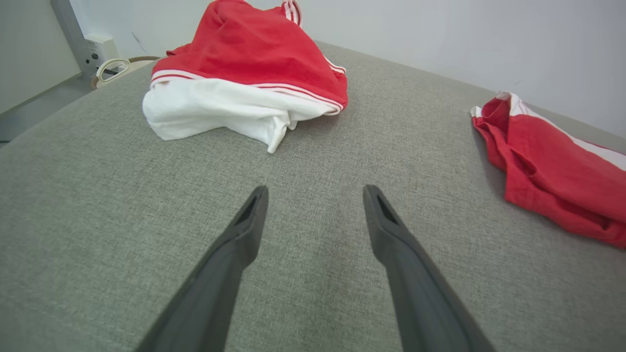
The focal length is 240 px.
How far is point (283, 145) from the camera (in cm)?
18.8
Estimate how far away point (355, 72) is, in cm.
30.4
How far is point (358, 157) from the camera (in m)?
0.190
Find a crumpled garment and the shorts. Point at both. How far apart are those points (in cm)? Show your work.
Crumpled garment: pixel (244, 59), depth: about 19.2 cm
Shorts: pixel (553, 176), depth: about 17.3 cm
Difference across the image: about 25.8 cm
Depth difference = 19.2 - 17.3 = 1.9 cm
Distance = sqrt(difference across the image^2 + depth difference^2) = sqrt(25.8^2 + 1.9^2) = 25.9 cm
